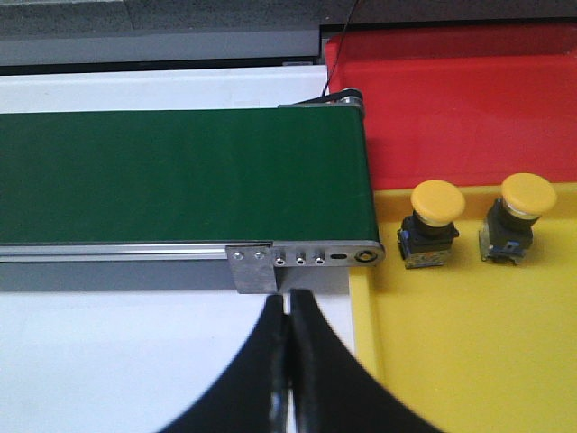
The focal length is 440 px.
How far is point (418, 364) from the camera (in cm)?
32.5
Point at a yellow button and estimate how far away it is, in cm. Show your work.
Position in the image: (437, 200)
Opposite edges: (420, 184), (454, 218)
Apparent size = √((454 - 420)² + (218 - 184)²) = 48 px
Actual size ≈ 3.6 cm
Depth = focal length × actual size / apparent size = 440 × 3.6 / 48 = 33.0 cm
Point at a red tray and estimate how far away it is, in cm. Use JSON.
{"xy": [471, 104], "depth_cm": 50.6}
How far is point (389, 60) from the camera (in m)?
0.559
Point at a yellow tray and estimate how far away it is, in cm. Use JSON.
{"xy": [470, 338], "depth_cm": 33.5}
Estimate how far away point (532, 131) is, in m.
0.474
